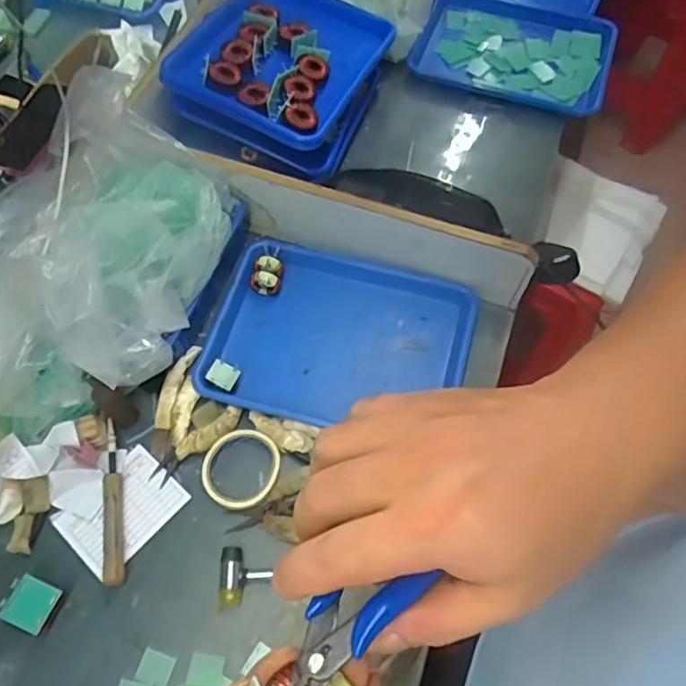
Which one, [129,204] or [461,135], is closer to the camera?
[129,204]

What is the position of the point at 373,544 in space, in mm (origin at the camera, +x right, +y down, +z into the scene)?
(12, 77, 228)

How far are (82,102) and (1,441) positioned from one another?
409 mm

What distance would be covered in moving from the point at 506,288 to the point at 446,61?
0.502 meters

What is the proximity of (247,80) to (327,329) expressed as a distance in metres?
0.387

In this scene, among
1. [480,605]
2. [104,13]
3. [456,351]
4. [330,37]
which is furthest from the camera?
[104,13]

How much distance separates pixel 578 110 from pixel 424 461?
37.37 inches

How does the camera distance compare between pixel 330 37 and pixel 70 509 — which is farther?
pixel 330 37

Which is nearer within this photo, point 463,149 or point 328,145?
point 328,145

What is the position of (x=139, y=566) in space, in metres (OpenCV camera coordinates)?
(-0.235, 0.257, 0.678)

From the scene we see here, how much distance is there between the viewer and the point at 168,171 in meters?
0.774

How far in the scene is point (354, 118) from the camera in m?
0.959

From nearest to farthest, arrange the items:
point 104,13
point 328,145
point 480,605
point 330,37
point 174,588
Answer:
point 480,605
point 174,588
point 328,145
point 330,37
point 104,13

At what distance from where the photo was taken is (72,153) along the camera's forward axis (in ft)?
2.414

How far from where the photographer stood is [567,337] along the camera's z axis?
125.1 cm

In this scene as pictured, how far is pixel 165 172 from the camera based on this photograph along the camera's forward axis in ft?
2.536

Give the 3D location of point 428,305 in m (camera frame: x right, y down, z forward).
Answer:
(0.119, -0.053, 0.829)

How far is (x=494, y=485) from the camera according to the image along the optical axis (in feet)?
0.740

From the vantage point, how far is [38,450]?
2.290 feet

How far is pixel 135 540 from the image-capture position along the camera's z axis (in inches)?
26.98

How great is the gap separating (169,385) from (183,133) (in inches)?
15.31

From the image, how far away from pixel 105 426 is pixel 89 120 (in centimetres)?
37.2

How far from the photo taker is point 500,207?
3.397 feet
